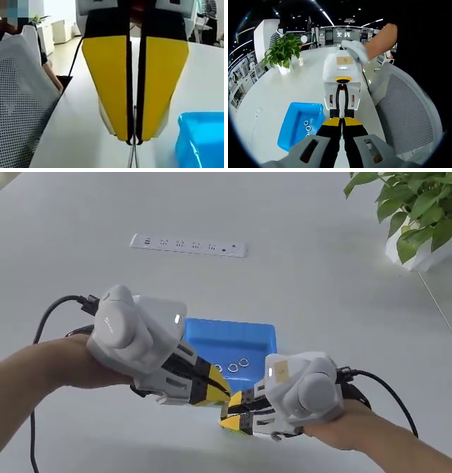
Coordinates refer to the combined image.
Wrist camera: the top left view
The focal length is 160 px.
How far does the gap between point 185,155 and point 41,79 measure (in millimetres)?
274

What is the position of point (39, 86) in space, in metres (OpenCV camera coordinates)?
(-0.138, -0.001, 0.275)

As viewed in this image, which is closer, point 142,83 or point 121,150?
point 142,83

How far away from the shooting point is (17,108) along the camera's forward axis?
217 mm

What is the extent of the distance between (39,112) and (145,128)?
24.7 cm

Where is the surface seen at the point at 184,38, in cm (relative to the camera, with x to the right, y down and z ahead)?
(3.2, -2.3, 6.5)

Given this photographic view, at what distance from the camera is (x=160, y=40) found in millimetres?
66

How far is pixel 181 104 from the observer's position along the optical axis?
0.256m

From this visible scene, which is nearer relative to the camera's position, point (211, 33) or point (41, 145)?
point (41, 145)

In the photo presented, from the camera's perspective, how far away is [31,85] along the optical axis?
0.846 ft

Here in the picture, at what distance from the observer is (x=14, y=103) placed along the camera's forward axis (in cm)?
21.5

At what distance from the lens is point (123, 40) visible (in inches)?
2.67

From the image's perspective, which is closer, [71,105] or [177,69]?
[177,69]

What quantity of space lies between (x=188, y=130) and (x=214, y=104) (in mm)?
174

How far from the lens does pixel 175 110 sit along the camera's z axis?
0.243 m

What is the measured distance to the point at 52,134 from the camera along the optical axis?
21.4cm

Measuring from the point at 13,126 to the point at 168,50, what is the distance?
0.235 m
